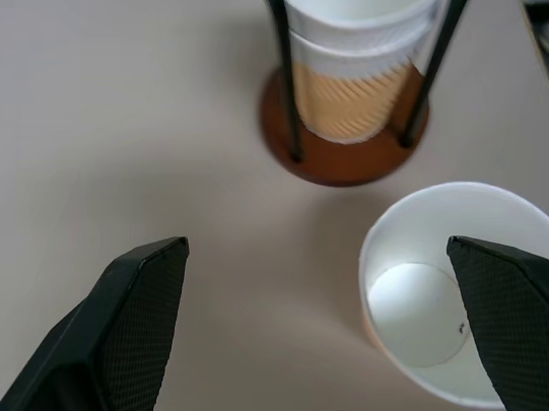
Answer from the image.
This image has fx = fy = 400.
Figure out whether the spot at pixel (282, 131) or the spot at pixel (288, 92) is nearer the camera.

The spot at pixel (288, 92).

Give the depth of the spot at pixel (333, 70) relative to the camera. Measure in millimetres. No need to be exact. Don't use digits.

One hundred seventy-six millimetres.

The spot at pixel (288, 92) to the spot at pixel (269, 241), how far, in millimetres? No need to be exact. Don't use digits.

Eighty-nine millimetres.

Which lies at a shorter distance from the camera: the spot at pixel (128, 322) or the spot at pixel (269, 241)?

The spot at pixel (128, 322).

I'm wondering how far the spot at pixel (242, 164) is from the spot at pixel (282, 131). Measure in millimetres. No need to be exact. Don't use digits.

Thirty-three millimetres.

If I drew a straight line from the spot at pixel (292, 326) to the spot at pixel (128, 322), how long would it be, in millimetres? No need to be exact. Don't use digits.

One hundred sixty-two millimetres.

